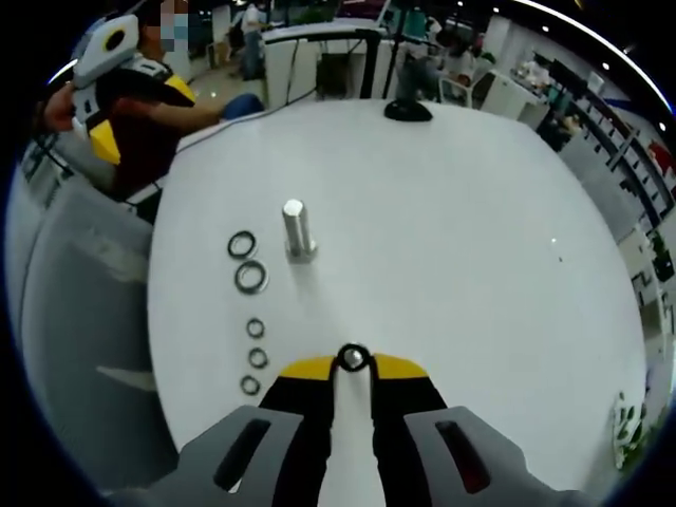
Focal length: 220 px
Input: Looking at this photo, what's the depth of point (243, 321)?
Output: 7.3 in.
Input: From where this photo was taken, how far away is point (358, 226)?
Output: 9.6 in.
Input: How far is point (426, 319) located from point (278, 282)?
Output: 5.7 in.
